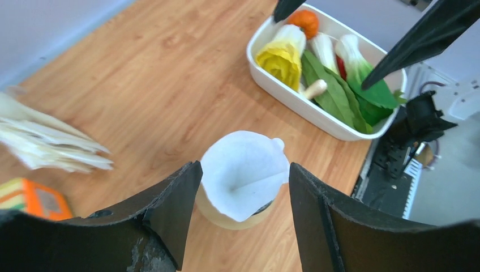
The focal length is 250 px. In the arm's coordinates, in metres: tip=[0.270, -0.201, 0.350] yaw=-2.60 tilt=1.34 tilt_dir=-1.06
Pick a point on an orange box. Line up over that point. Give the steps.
Orange box: at (27, 196)
Spot straight below the gripper: (225, 206)
Error right in the image ≈ -0.250 m
Error up in the image ≈ 0.015 m
Image right, in the arm's axes = (cos(yaw), sin(yaw)) = (cos(-2.60), sin(-2.60)) = (-0.857, -0.516)
Image up, in the arm's axes = (-sin(yaw), cos(yaw)) = (0.516, -0.857)
Move = error right × image right + error up × image up = -0.250 × (-0.857, -0.516) + 0.015 × (0.516, -0.857) = (0.222, 0.116) m
Goal = tip + move = (0.270, -0.201) + (0.222, 0.116) = (0.492, -0.085) m
Length of the move = √(0.222² + 0.116²) = 0.250 m
Lined up before moving (within 0.02 m)? 0.250 ≥ 0.02, so no
